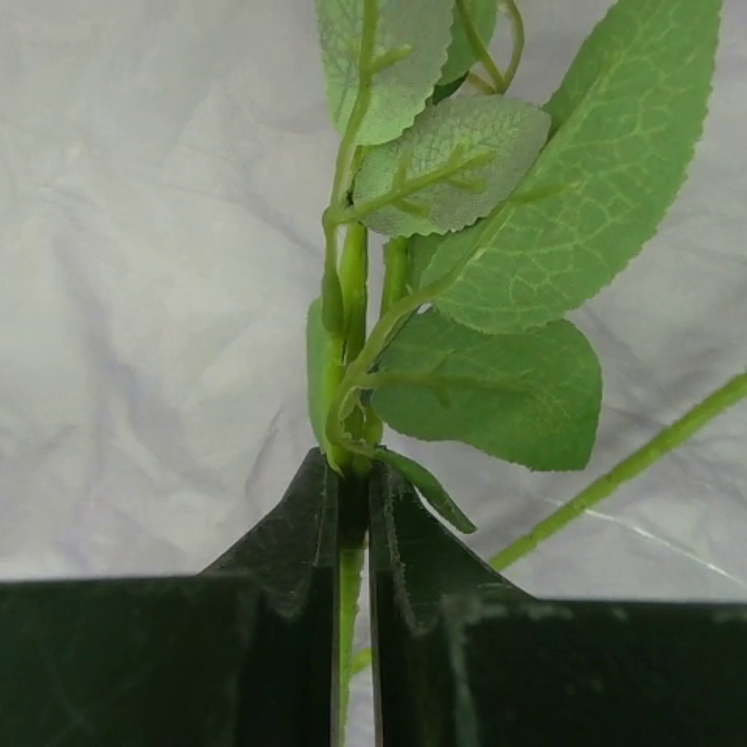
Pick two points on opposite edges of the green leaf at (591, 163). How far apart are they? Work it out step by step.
Physical size ≈ 1.7 cm
Endpoints: (552, 136), (663, 214)
Size in pixels = √((663 - 552)² + (214 - 136)²) = 136 px
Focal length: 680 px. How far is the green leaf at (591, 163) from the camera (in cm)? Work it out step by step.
Distance from the camera = focal length × physical size / size in pixels = 680 × 1.7 / 136 = 8.5 cm
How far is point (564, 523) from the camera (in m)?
0.193
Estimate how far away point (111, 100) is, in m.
0.183
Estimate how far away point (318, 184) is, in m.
0.181
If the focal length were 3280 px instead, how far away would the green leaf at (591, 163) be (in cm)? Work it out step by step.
Distance from the camera = focal length × physical size / size in pixels = 3280 × 1.7 / 136 = 41.0 cm
